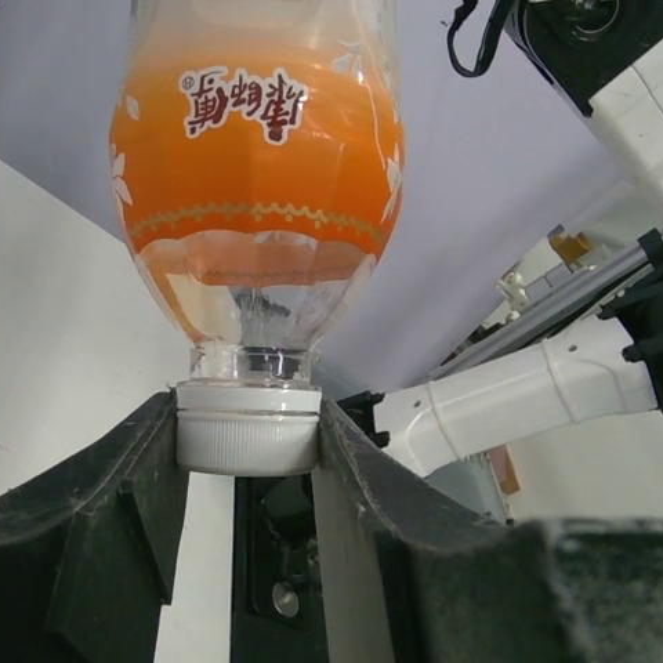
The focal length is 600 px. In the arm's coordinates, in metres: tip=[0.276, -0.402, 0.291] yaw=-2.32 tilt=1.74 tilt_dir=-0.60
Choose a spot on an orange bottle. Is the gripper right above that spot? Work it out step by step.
Orange bottle: at (257, 130)
Spot straight below the gripper: left of the image
Error right in the image ≈ -0.044 m, ignoring height (the point only appears right of the landing spot because of the viewpoint)
Error up in the image ≈ -0.004 m
Image right, in the arm's axes = (cos(yaw), sin(yaw)) = (cos(-2.32), sin(-2.32)) = (-0.681, -0.732)
Image up, in the arm's axes = (-sin(yaw), cos(yaw)) = (0.732, -0.681)
Move = error right × image right + error up × image up = -0.044 × (-0.681, -0.732) + (-0.004) × (0.732, -0.681) = (0.027, 0.035) m
Target = tip + move = (0.276, -0.402) + (0.027, 0.035) = (0.303, -0.367) m
Distance to move = √(0.027² + 0.035²) = 0.044 m
Lined up (within 0.02 m)? 0.044 ≥ 0.02, so no
